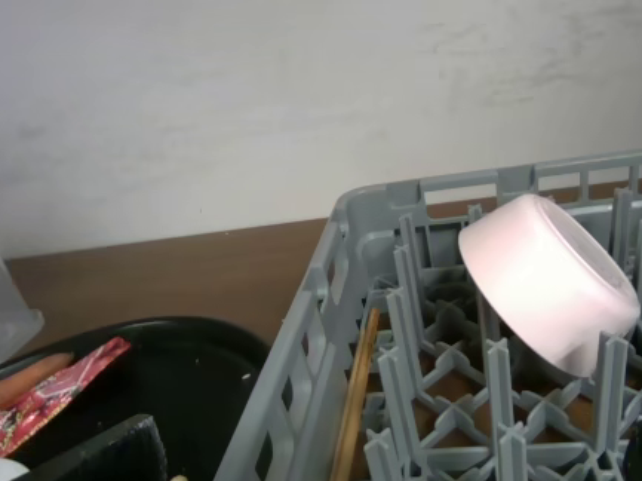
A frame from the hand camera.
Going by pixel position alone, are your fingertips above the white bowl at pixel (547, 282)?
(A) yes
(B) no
(B)
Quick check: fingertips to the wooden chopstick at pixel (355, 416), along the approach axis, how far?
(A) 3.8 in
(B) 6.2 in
(B)
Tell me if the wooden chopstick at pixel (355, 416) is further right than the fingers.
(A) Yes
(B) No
(B)
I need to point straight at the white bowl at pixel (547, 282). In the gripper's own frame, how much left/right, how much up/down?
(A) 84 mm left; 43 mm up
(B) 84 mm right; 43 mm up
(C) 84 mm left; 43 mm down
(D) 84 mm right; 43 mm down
(D)
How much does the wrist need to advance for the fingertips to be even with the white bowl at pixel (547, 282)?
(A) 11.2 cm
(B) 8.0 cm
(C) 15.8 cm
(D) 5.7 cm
(C)
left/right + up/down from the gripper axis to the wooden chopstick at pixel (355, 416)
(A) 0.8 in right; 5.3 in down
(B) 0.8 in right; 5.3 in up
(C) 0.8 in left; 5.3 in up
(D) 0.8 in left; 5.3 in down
(D)
